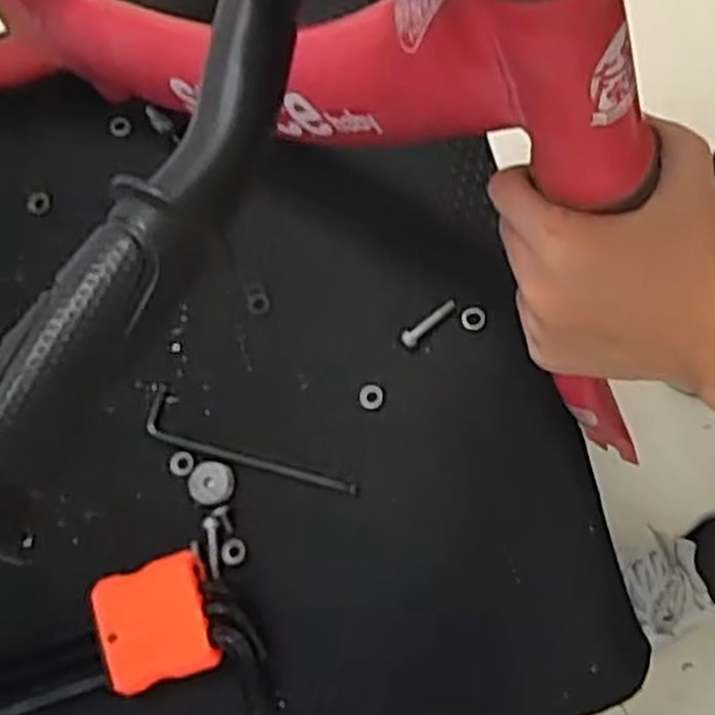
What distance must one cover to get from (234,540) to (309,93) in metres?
0.223

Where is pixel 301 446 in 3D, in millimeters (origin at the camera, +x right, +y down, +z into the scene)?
(-24, 46, 454)

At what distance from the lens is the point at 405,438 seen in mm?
440

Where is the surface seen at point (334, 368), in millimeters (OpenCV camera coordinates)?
(-8, 5, 458)

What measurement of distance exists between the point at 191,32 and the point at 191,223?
259 mm

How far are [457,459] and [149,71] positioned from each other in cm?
24.7

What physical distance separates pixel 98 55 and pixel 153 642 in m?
0.295

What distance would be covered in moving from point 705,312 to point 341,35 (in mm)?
181

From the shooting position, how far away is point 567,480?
419 mm

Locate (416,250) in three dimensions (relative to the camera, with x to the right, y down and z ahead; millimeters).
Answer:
(36, -58, 465)

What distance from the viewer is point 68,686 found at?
0.442 meters

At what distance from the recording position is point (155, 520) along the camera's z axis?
1.523 feet

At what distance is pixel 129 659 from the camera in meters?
0.432

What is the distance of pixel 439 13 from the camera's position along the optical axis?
0.275 meters

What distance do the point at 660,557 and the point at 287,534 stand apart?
42.4 cm

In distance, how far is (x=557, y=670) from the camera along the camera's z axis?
0.400m

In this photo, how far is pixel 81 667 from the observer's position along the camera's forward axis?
441mm

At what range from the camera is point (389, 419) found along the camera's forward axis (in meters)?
0.444
